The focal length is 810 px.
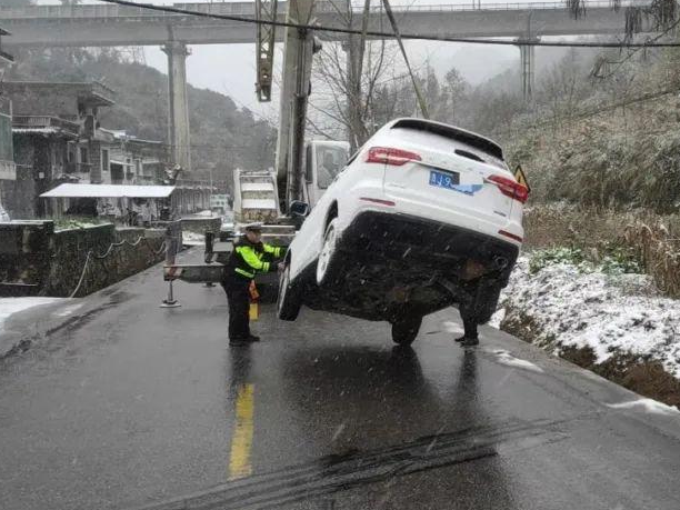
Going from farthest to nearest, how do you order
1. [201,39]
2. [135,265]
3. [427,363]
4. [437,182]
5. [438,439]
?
[201,39], [135,265], [427,363], [437,182], [438,439]

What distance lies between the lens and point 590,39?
63.7 meters

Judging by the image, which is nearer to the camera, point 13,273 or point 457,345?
point 457,345

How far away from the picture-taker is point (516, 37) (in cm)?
5161

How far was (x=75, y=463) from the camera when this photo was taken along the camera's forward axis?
5478mm

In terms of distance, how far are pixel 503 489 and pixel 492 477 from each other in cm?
24

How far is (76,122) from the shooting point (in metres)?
59.0

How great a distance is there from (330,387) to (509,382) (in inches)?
68.5

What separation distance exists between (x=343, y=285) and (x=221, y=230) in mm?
12725

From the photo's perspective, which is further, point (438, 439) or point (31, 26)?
point (31, 26)

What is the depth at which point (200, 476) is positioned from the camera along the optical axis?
5135 mm

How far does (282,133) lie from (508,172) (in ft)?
27.9

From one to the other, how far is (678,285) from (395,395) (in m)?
4.56

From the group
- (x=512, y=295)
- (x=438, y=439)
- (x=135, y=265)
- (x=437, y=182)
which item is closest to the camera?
(x=438, y=439)

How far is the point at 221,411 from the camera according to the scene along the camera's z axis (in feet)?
22.2

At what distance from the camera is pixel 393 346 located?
1002 centimetres

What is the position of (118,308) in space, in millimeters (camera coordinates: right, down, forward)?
(-3763, 917, 14444)

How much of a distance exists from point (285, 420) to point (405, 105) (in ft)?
123

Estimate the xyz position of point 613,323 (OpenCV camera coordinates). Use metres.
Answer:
(3.24, 0.82, 9.32)

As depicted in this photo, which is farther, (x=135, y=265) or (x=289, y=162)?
(x=135, y=265)

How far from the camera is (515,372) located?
8.31 meters

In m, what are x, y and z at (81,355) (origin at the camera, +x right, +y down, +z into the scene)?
(-2.92, 1.14, 9.67)

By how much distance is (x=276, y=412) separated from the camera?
674cm
